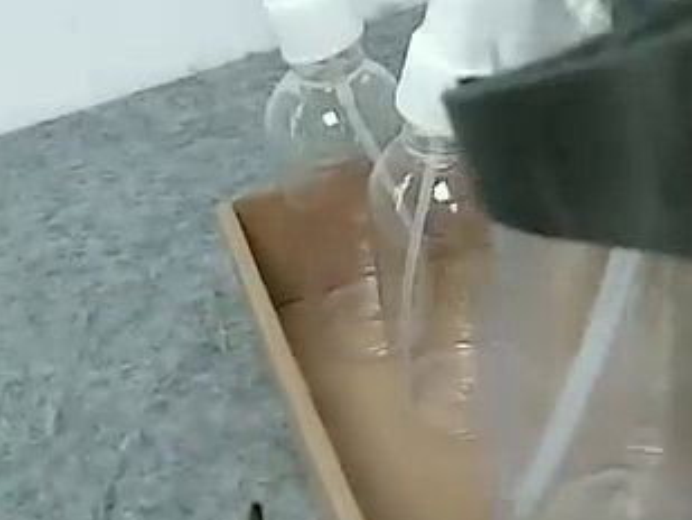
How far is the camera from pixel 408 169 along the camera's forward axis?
0.25 meters

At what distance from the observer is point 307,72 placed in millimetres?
277

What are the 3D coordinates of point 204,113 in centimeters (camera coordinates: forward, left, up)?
(46.8, 6.4, 6.6)

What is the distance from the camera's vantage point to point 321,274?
0.35 m

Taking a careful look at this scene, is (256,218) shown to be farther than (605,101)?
Yes

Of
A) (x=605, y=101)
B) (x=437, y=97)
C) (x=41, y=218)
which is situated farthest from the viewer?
(x=41, y=218)

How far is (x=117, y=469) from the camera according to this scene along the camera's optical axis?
0.32m

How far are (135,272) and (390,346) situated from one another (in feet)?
0.37

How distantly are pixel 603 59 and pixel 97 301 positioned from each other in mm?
327

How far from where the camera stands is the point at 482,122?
8.9cm

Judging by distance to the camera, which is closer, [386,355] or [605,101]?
[605,101]

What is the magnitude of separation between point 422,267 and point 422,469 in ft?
0.21

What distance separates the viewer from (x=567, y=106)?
78mm

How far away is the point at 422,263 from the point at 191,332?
0.12 m

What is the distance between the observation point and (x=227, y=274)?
381 millimetres

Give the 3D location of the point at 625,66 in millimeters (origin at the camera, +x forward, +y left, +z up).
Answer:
(71, -19, 13)

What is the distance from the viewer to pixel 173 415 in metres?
0.33

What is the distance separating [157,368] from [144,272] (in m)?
0.05

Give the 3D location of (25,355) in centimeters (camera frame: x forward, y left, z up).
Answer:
(36.3, 11.4, -3.4)

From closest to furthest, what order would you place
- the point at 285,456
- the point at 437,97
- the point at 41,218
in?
the point at 437,97 < the point at 285,456 < the point at 41,218

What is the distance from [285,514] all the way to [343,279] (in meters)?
0.09

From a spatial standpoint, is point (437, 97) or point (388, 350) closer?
point (437, 97)

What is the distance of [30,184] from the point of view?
0.44m
